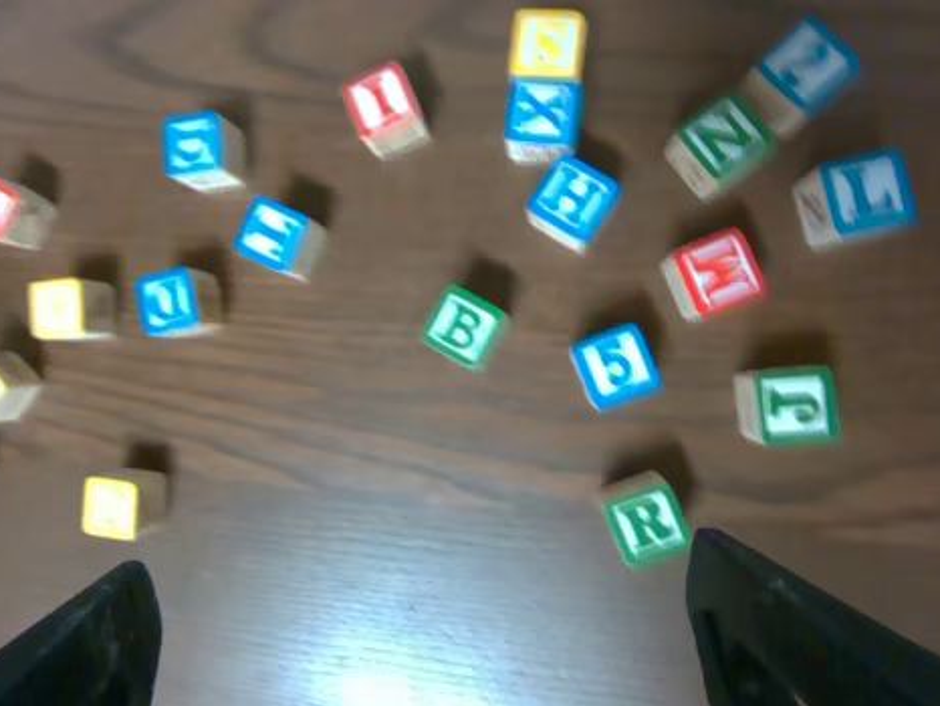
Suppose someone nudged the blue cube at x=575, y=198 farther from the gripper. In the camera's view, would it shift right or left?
Right.
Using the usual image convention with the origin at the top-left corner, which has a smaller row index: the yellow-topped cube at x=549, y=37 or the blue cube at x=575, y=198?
The yellow-topped cube.
